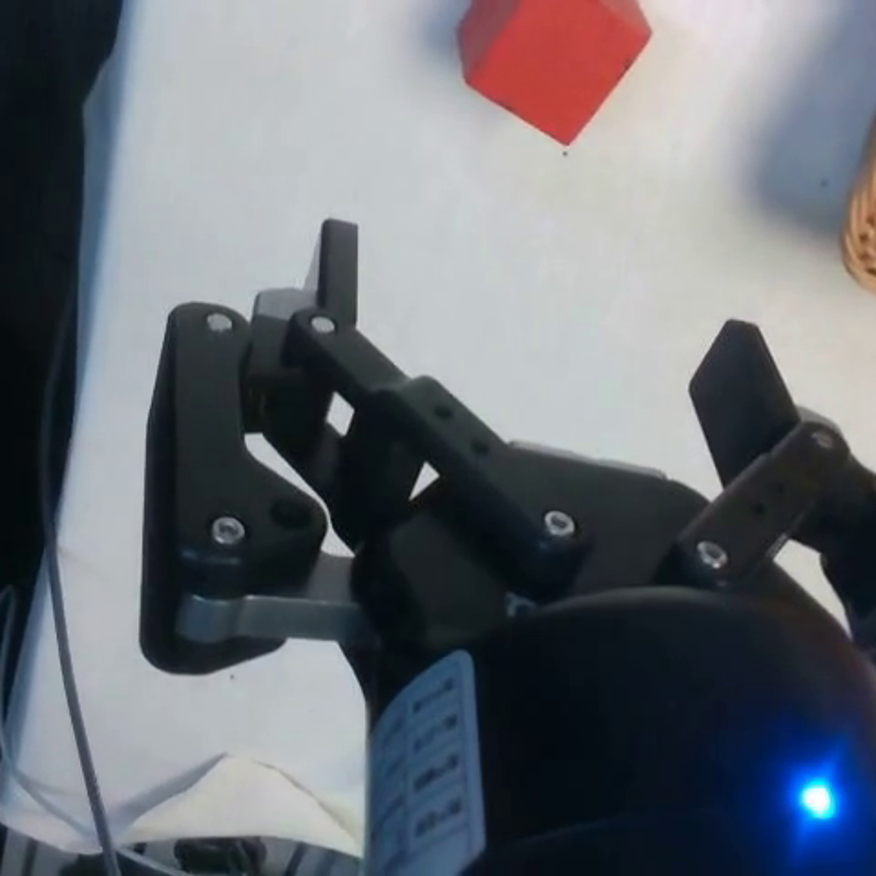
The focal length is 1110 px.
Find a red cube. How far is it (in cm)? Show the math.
Pixel: (550, 55)
Endpoints: (462, 73), (625, 73)
Span in the image = 625 - 462 = 163 px
Real span ≈ 5.8 cm
Depth = focal length · real span / span in the image = 1110 · 5.8 / 163 = 39.5 cm
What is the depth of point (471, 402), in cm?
56.7
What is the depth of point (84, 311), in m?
0.534
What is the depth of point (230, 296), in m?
0.523
